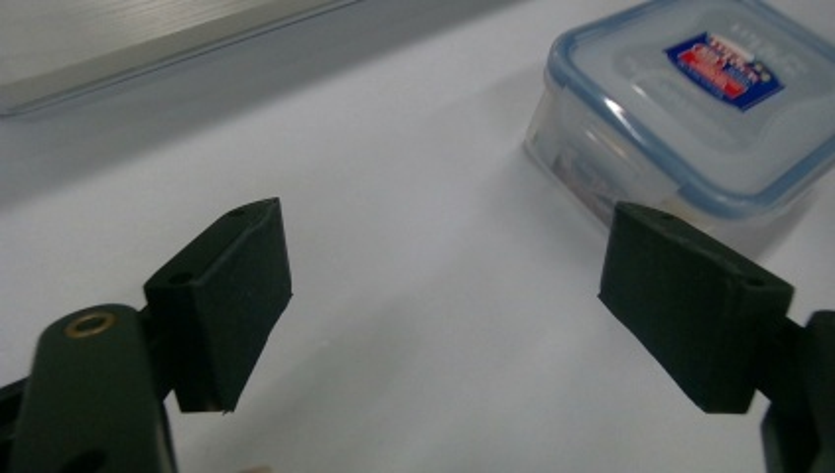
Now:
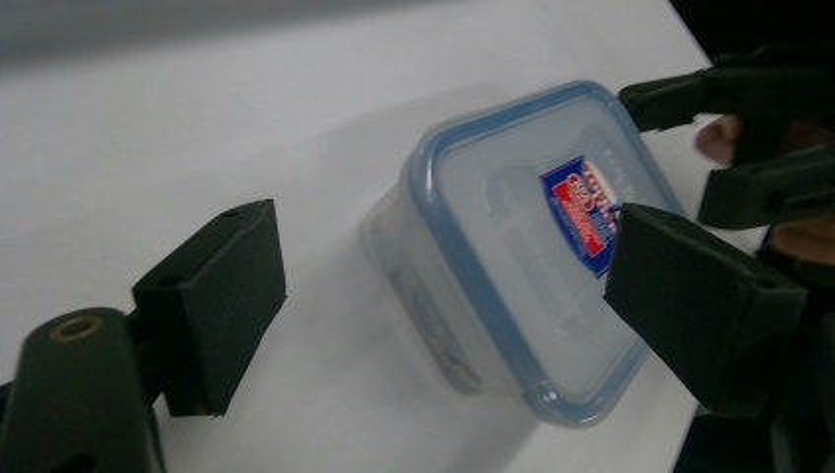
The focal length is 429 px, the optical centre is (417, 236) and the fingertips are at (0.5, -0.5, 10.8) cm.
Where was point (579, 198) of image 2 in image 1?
[708, 59]
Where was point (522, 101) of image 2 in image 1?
[633, 6]
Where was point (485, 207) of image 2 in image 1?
[617, 74]
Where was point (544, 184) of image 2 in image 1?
[668, 54]
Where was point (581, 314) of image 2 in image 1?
[732, 137]
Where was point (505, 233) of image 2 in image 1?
[639, 88]
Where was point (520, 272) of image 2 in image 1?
[659, 111]
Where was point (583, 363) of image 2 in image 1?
[742, 171]
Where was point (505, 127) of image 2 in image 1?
[623, 25]
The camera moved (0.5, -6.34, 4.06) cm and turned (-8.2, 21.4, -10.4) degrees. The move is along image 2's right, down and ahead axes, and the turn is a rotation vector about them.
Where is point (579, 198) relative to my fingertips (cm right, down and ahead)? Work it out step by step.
In image 1: (708, 59)
Lens distortion: small
Without the rotation = (708, 59) rotated by (8.2, -21.4, 10.4) degrees = (552, 57)
Disparity in y = 57 - 198 = -141 px
Pixels from centre = 57 - 236 = -179 px
Depth = (focal length * move down - pixels from centre * move ahead) / disparity = (429 * (-6.34) - (-179) * 4.06) / (-141) = (-2719.86 - (-726.74)) / (-141) = -1993.12 / (-141) = 14.1 cm
Right of the camera = (x - centre x) * depth / focal length = (579 - 417) * 14.1 / 429 = 5.3 cm
Down from the camera = (y - centre y) * depth / focal length = (198 - 236) * 14.1 / 429 = -1.2 cm
Offset = (right, down, depth) - fingertips = (5.3, -1.2, 14.1) - (0.5, -0.5, 10.8) = (4.8, -0.7, 3.3) cm
Would closing now pinch that exact spot? no
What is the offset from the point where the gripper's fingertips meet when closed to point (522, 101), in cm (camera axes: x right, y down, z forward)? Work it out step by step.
In image 1: (633, 6)
Lens distortion: small
Without the rotation = (633, 6) rotated by (8.2, -21.4, 10.4) degrees = (507, -16)
Disparity in y = -16 - 101 = -117 px
Pixels from centre = -16 - 236 = -252 px
Depth = (focal length * move down - pixels from centre * move ahead) / disparity = (429 * (-6.34) - (-252) * 4.06) / (-117) = (-2719.86 - (-1023.12)) / (-117) = -1696.74 / (-117) = 14.5 cm
Right of the camera = (x - centre x) * depth / focal length = (522 - 417) * 14.5 / 429 = 3.5 cm
Down from the camera = (y - centre y) * depth / focal length = (101 - 236) * 14.5 / 429 = -4.6 cm
Offset = (right, down, depth) - fingertips = (3.5, -4.6, 14.5) - (0.5, -0.5, 10.8) = (3.0, -4.1, 3.7) cm
Would closing now pinch that exact spot? no
